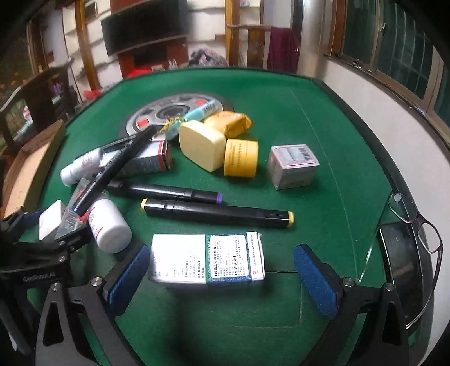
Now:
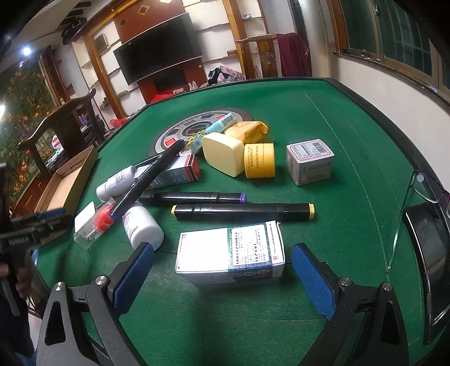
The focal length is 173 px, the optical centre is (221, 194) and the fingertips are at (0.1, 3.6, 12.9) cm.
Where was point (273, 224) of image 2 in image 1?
[254, 236]
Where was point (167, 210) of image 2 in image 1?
[136, 203]
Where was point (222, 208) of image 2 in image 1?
[197, 208]
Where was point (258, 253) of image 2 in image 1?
[238, 266]
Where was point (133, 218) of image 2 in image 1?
[98, 213]
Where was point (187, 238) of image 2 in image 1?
[159, 240]
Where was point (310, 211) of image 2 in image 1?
[290, 220]
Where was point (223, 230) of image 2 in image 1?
[201, 237]
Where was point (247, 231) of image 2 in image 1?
[226, 240]
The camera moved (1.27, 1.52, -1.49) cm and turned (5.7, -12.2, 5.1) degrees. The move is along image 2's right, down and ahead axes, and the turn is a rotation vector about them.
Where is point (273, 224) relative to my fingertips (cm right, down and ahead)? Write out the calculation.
In image 1: (254, 236)
Lens distortion: small
Without the rotation = (254, 236) rotated by (-5.7, 12.2, -5.1) degrees = (301, 253)
Shift in y = 253 - 224 = 29 px
Pixels from centre = 253 - 194 = 59 px
Depth = (focal length * move down - pixels from centre * move ahead) / shift = (173 * 1.52 - 59 * (-1.49)) / 29 = (262.96 - (-87.91)) / 29 = 350.87 / 29 = 12.1 cm
Right of the camera ~ 3.8 cm
Down from the camera ~ 2.2 cm
From the fingertips = (right, down, depth) - fingertips = (3.8, 2.2, 12.1) - (0.1, 3.6, 12.9) = (3.7, -1.4, -0.8) cm
Between the fingers? maybe
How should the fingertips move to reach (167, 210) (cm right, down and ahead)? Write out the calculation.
In image 1: (136, 203)
Lens distortion: small
Without the rotation = (136, 203) rotated by (-5.7, 12.2, -5.1) degrees = (179, 225)
Shift in y = 225 - 210 = 15 px
Pixels from centre = 225 - 194 = 31 px
Depth = (focal length * move down - pixels from centre * move ahead) / shift = (173 * 1.52 - 31 * (-1.49)) / 15 = (262.96 - (-46.19)) / 15 = 309.15 / 15 = 20.6 cm
Right of the camera ~ -6.6 cm
Down from the camera ~ 1.9 cm
From the fingertips = (right, down, depth) - fingertips = (-6.6, 1.9, 20.6) - (0.1, 3.6, 12.9) = (-6.7, -1.7, 7.7) cm
Between the fingers? no
